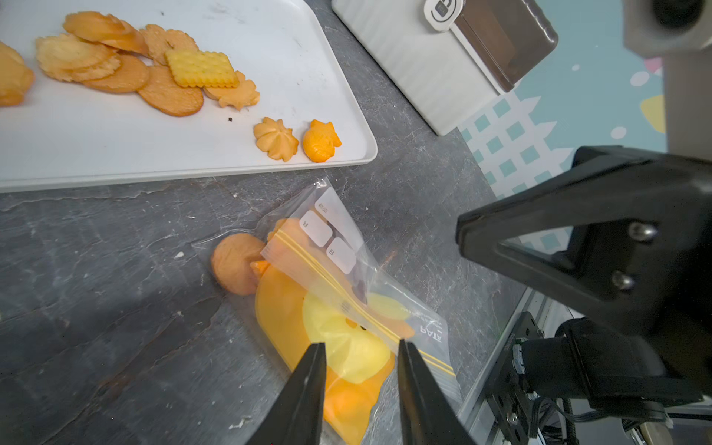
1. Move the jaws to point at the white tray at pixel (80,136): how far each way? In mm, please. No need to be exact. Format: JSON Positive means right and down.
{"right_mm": -170, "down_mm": -60}
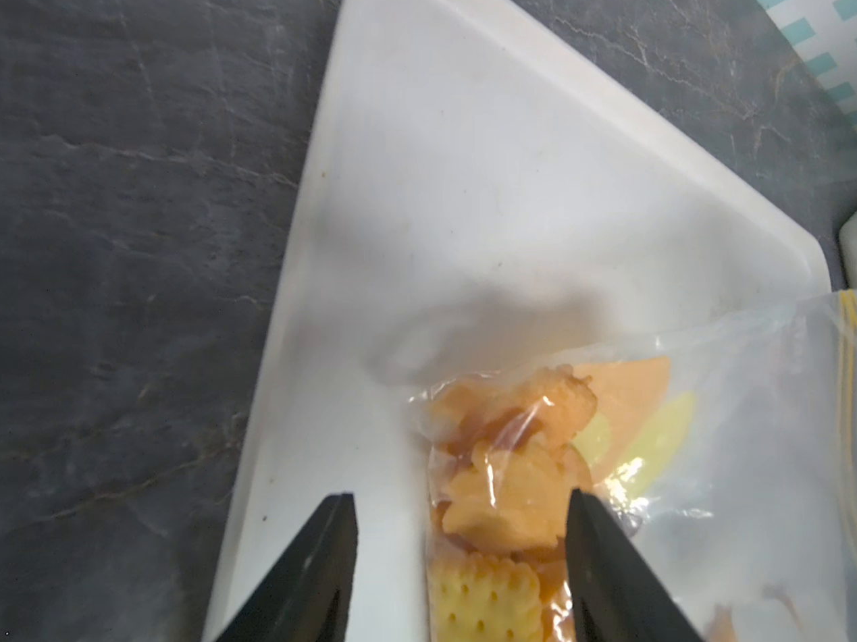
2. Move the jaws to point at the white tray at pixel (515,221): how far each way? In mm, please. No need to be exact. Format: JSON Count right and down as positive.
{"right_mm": 22, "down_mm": -26}
